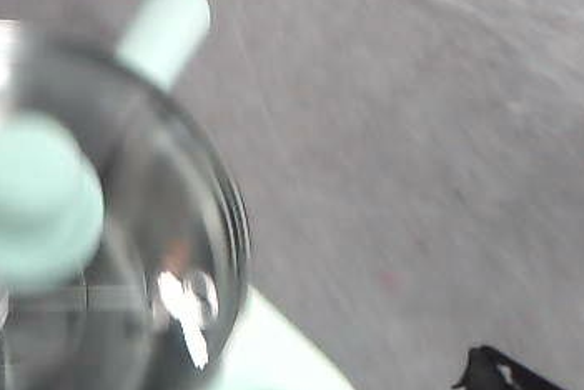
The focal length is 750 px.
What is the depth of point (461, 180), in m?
0.50
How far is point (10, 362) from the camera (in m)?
0.24
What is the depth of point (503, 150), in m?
0.53
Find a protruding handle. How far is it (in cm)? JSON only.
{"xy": [167, 29], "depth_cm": 33.7}
